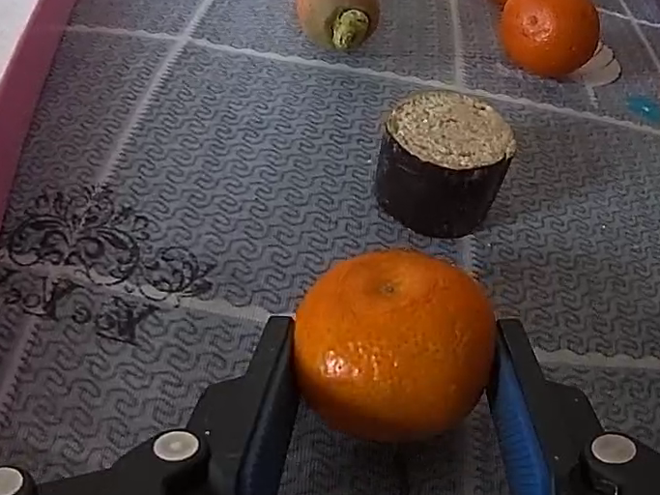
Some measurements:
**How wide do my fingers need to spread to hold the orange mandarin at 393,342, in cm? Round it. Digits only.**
4

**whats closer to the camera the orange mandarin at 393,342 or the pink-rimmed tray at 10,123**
orange mandarin

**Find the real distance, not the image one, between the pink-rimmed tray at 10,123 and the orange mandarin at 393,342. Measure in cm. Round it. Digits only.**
12

